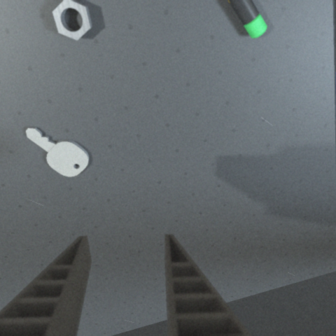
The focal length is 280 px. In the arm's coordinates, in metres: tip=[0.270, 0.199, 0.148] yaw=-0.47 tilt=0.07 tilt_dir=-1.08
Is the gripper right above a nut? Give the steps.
Nut: at (61, 21)
Spot straight below the gripper: (130, 147)
Offset right in the image ≈ -0.030 m
Offset up in the image ≈ 0.076 m
Image right, in the arm's axes = (cos(yaw), sin(yaw)) = (cos(-0.47), sin(-0.47)) = (0.892, -0.453)
Image up, in the arm's axes = (-sin(yaw), cos(yaw)) = (0.453, 0.892)
Move = offset right × image right + offset up × image up = -0.030 × (0.892, -0.453) + 0.076 × (0.453, 0.892) = (0.008, 0.081) m
Goal = tip + move = (0.270, 0.199) + (0.008, 0.081) = (0.278, 0.280) m
Length of the move = √(0.008² + 0.081²) = 0.081 m
Lined up (within 0.02 m)? 0.081 ≥ 0.02, so no
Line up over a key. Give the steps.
Key: at (61, 153)
Spot straight below the gripper: (130, 147)
Offset right in the image ≈ -0.045 m
Offset up in the image ≈ 0.000 m
Image right, in the arm's axes = (cos(yaw), sin(yaw)) = (cos(-0.47), sin(-0.47)) = (0.892, -0.453)
Image up, in the arm's axes = (-sin(yaw), cos(yaw)) = (0.453, 0.892)
Move = offset right × image right + offset up × image up = -0.045 × (0.892, -0.453) + 0.000 × (0.453, 0.892) = (-0.040, 0.020) m
Goal = tip + move = (0.270, 0.199) + (-0.040, 0.020) = (0.230, 0.219) m
Length of the move = √((-0.040)² + 0.020²) = 0.045 m
Already lined up (within 0.02 m)? 0.045 ≥ 0.02, so no
